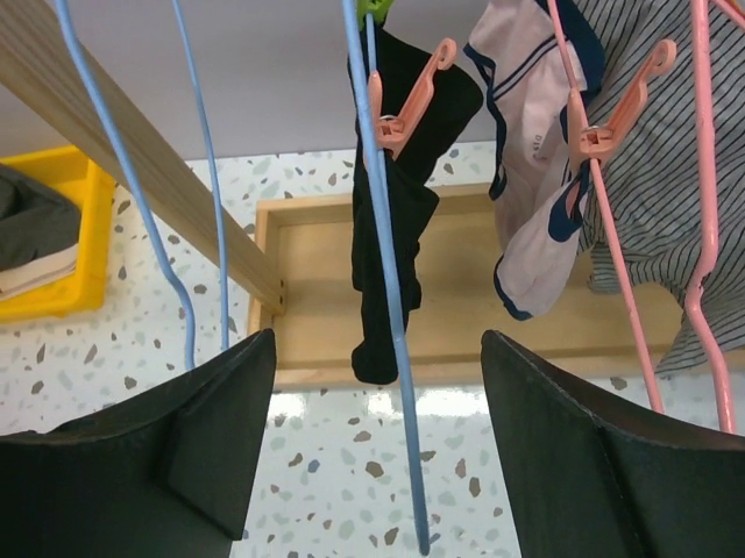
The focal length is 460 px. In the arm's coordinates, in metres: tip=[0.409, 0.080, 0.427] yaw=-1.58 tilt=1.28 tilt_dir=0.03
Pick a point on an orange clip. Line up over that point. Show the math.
Orange clip: at (590, 142)
Where the gripper would land: (422, 438)
Error right in the image ≈ 0.099 m
Error up in the image ≈ 0.111 m
Image right, in the arm's axes = (cos(yaw), sin(yaw)) = (cos(-1.58), sin(-1.58)) = (-0.009, -1.000)
Image up, in the arm's axes = (-sin(yaw), cos(yaw)) = (1.000, -0.009)
Move = error right * image right + error up * image up = 0.099 * (-0.009, -1.000) + 0.111 * (1.000, -0.009) = (0.110, -0.100) m
New position = tip + move = (0.409, 0.080) + (0.110, -0.100) = (0.519, -0.020) m
Distance to move = sqrt(0.110^2 + (-0.100)^2) = 0.149 m
Lined up already (within 0.02 m)? 0.149 >= 0.02, so no
